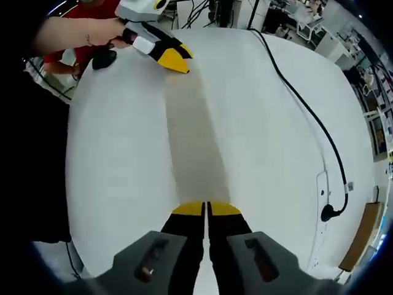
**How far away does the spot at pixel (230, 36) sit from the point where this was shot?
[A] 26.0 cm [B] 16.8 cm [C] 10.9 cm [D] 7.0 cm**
[A] 26.0 cm

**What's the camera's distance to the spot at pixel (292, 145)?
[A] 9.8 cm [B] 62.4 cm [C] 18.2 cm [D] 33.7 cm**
[C] 18.2 cm

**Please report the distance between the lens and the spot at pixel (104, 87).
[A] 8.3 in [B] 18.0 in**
[A] 8.3 in

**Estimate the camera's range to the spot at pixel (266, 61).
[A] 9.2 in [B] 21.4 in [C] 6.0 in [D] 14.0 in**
[A] 9.2 in

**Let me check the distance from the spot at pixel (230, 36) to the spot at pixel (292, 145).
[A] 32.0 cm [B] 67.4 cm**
[A] 32.0 cm

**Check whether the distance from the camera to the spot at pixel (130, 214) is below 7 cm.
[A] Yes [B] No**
[B] No

